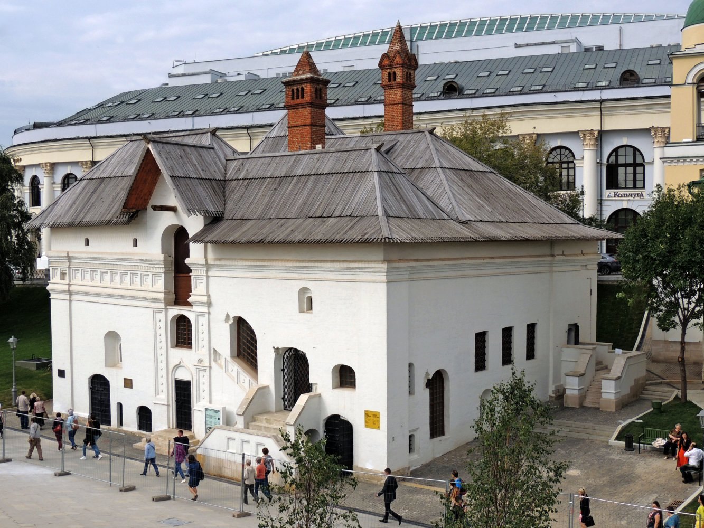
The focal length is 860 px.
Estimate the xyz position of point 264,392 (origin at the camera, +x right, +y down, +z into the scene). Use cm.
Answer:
(-299, 439, 2942)

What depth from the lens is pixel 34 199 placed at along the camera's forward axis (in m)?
77.7

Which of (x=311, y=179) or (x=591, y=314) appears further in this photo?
(x=591, y=314)

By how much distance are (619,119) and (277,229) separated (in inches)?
1481

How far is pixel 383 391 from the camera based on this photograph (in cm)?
2633

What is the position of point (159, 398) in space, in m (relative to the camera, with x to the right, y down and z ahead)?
(-7.32, 5.10, 32.72)

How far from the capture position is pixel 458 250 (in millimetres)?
29047

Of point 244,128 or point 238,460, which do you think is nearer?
point 238,460

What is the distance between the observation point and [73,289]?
35844 mm

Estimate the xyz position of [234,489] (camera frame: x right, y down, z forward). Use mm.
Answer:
(-3549, 6788, 25969)

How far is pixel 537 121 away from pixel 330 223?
36455 mm

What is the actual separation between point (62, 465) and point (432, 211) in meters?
15.0

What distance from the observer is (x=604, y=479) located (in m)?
25.5

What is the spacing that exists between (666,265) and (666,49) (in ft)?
123

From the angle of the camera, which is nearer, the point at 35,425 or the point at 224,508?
the point at 224,508

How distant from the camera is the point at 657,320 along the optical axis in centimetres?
3234

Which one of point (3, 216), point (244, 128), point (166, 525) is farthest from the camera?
point (244, 128)

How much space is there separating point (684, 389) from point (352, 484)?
60.9 ft

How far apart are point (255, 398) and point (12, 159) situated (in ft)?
162

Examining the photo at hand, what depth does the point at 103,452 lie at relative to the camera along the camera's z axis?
31.0m

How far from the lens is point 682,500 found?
23.5 meters

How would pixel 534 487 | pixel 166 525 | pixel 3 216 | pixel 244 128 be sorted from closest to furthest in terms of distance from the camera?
pixel 534 487
pixel 166 525
pixel 3 216
pixel 244 128

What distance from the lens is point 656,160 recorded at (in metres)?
58.0
